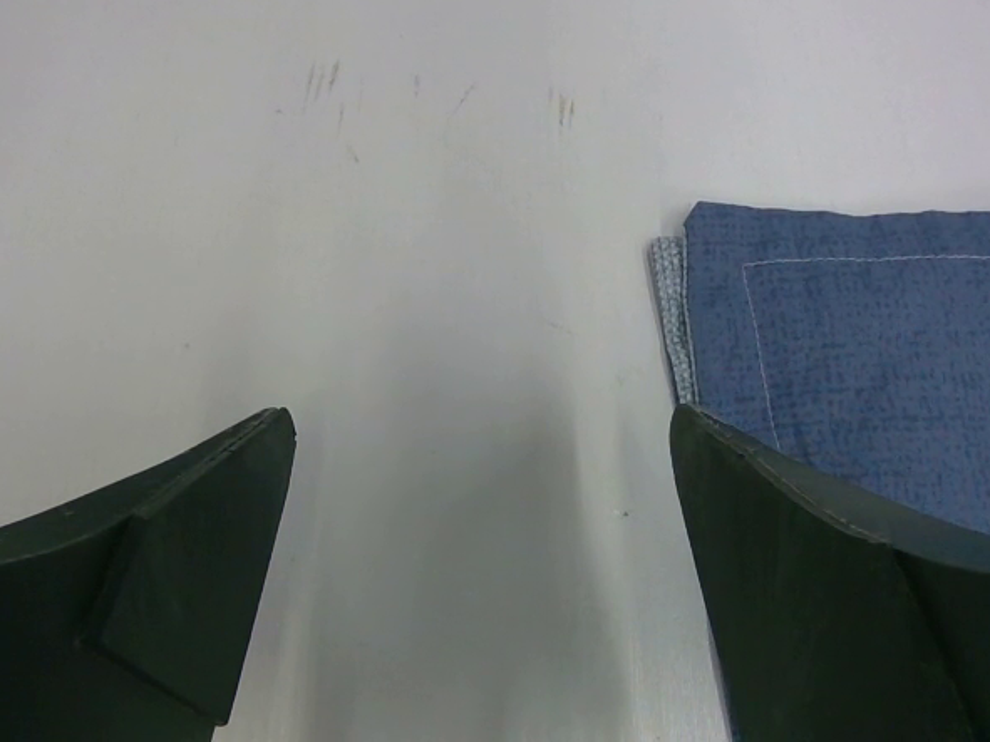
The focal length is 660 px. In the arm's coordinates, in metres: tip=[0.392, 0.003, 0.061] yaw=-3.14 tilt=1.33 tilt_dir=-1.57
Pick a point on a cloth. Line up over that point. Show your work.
Cloth: at (846, 332)
Going straight down, the gripper lands at: (478, 475)
Gap right in the image ≈ 0.114 m
Gap up in the image ≈ 0.043 m
Image right, in the arm's axes = (cos(yaw), sin(yaw)) = (cos(-3.14), sin(-3.14)) = (-1.000, -0.002)
Image up, in the arm's axes = (-sin(yaw), cos(yaw)) = (0.002, -1.000)
Move = gap right × image right + gap up × image up = 0.114 × (-1.000, -0.002) + 0.043 × (0.002, -1.000) = (-0.114, -0.043) m
Target = tip + move = (0.392, 0.003) + (-0.114, -0.043) = (0.278, -0.040) m
Length of the move = √((-0.114)² + (-0.043)²) = 0.122 m
Lined up before the move (within 0.02 m)? 0.122 ≥ 0.02, so no
